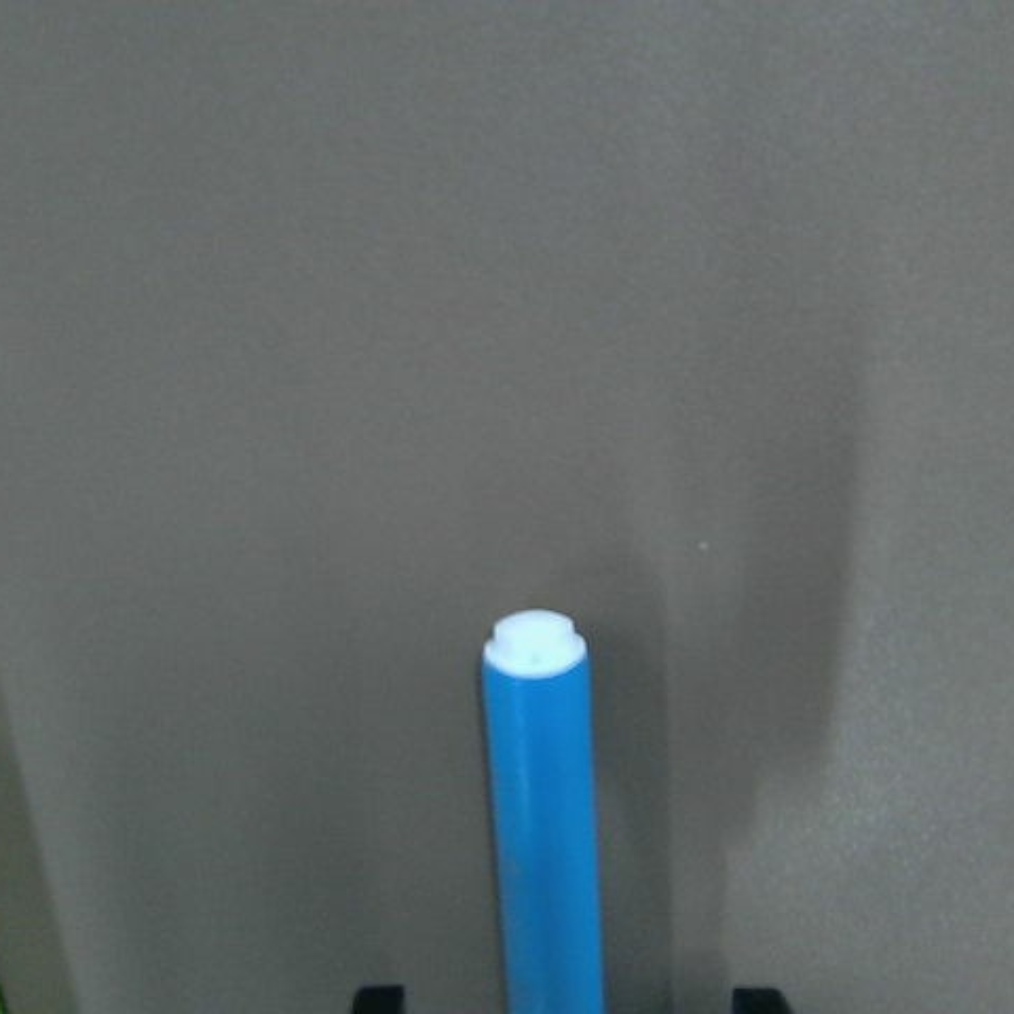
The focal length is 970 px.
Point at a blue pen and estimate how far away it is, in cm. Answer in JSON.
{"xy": [535, 660], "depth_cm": 14.5}
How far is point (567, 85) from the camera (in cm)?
13.8
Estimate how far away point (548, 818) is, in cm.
14.8
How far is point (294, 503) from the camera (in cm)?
15.6
